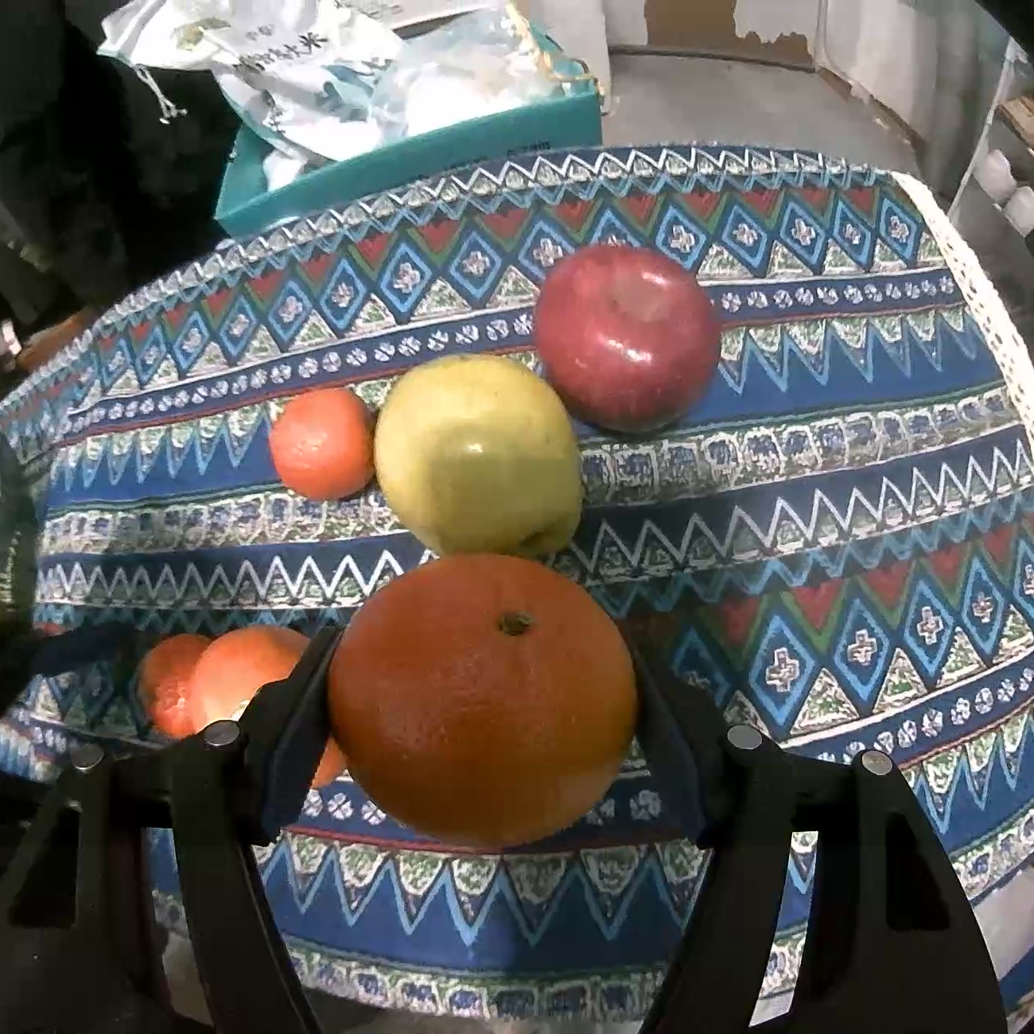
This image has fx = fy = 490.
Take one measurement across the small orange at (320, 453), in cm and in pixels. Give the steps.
Physical size ≈ 4.5 cm
Endpoints: (318, 389), (323, 501)
Size in the image = sqrt((323 - 318)^2 + (501 - 389)^2) = 112 px
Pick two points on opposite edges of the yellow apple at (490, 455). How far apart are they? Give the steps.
Physical size ≈ 7.0 cm
Endpoints: (372, 451), (580, 459)
Size in the image = sqrt((580 - 372)^2 + (459 - 451)^2) = 208 px
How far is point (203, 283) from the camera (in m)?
0.256
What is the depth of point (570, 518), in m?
0.161
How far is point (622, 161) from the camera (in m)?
0.211
